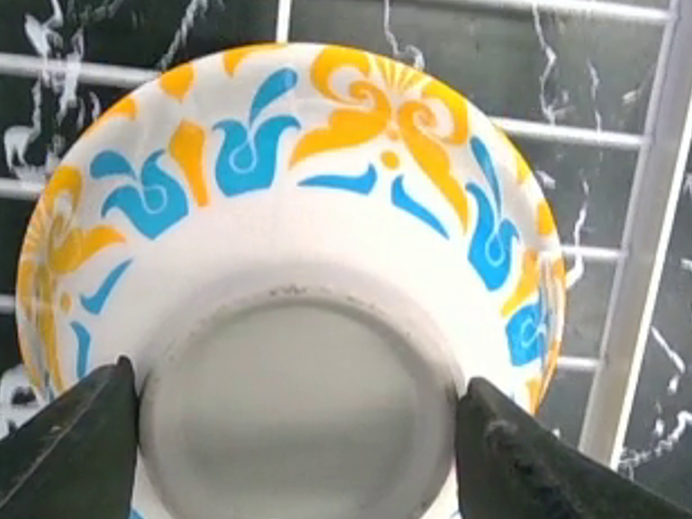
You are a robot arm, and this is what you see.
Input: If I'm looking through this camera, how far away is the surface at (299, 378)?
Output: It's 14.1 cm away.
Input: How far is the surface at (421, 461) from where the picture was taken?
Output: Somewhere near 14.5 cm.
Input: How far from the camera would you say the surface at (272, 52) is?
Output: 15.6 cm.
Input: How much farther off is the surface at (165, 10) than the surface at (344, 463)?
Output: Looks like 7.6 cm.
